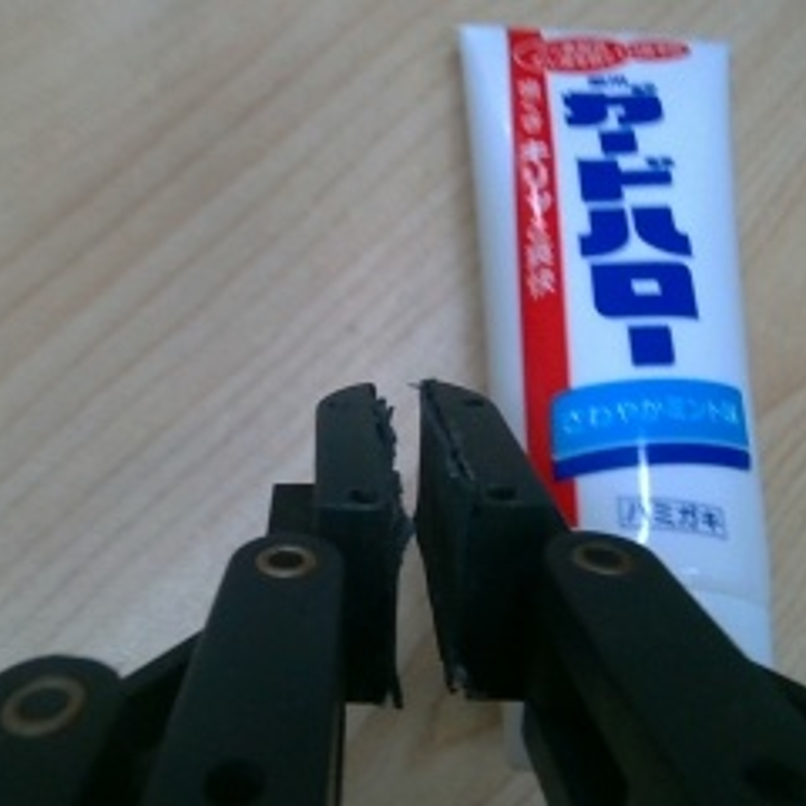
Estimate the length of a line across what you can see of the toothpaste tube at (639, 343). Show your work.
Physical size ~ 4.1 cm
Edges: (490, 356), (741, 335)
Size in pixels = sqrt((741 - 490)**2 + (356 - 335)**2) = 252 px
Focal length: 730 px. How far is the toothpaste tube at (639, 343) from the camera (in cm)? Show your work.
Distance from the camera = focal length * physical size / size in pixels = 730 * 4.1 / 252 = 11.9 cm
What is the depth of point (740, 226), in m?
0.154
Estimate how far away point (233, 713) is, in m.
0.053
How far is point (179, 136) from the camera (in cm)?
17.0
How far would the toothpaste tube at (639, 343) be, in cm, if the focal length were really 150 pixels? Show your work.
Distance from the camera = focal length * physical size / size in pixels = 150 * 4.1 / 252 = 2.4 cm
